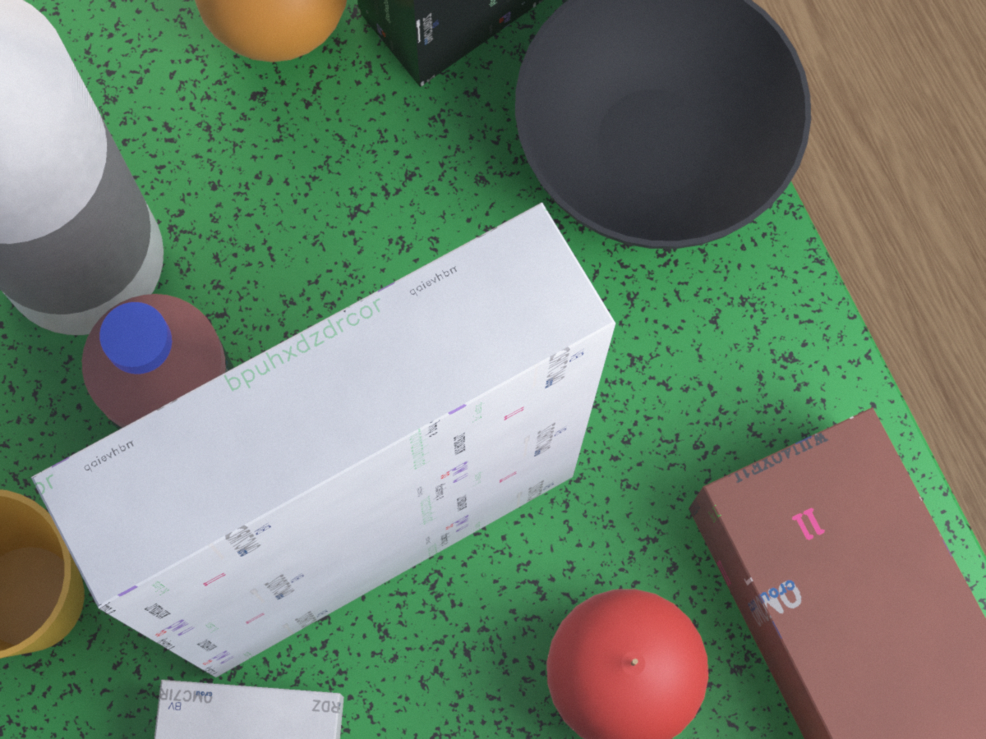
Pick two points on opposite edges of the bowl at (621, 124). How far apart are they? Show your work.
Real span ≈ 15.2 cm
Opposite edges: (517, 124), (810, 124)
Span in the image = 810 − 517 = 293 px
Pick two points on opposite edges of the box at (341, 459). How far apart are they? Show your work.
Real span ≈ 20.9 cm
Opposite edges: (92, 594), (610, 315)
Span in the image = √((610 − 92)² + (594 − 315)²) = 588 px
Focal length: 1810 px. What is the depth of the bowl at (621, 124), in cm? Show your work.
Depth = focal length × real span ÷ span in the image = 1810 × 15.2 ÷ 293 = 93.9 cm
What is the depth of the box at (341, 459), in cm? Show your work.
Depth = focal length × real span ÷ span in the image = 1810 × 20.9 ÷ 588 = 64.3 cm
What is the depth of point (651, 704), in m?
0.852
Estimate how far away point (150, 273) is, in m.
0.954
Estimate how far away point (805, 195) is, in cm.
175.6
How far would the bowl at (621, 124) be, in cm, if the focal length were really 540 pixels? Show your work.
Depth = focal length × real span ÷ span in the image = 540 × 15.2 ÷ 293 = 28.0 cm
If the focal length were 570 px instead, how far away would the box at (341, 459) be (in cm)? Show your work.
Depth = focal length × real span ÷ span in the image = 570 × 20.9 ÷ 588 = 20.3 cm
